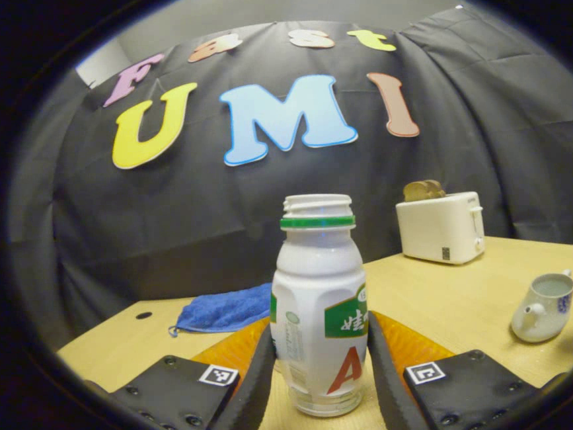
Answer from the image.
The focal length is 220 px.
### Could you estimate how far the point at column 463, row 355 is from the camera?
0.046 metres

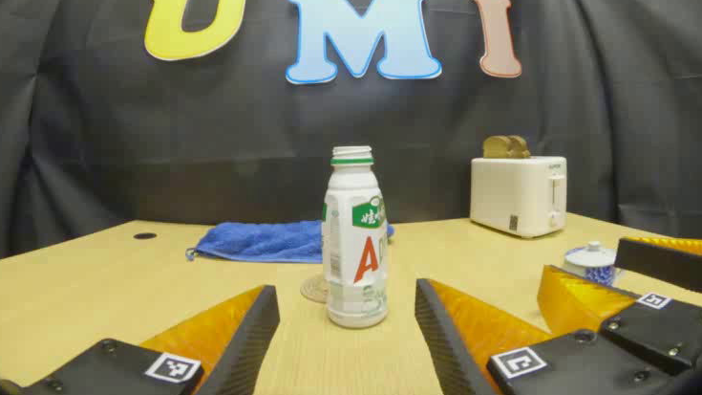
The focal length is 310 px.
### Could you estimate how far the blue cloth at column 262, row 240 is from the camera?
0.534 metres

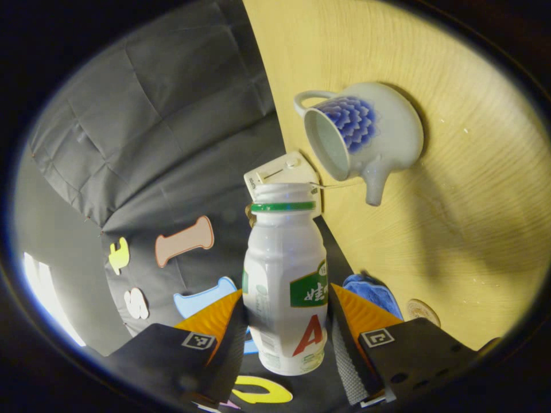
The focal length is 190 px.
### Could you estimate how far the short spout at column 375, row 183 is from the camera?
0.108 metres

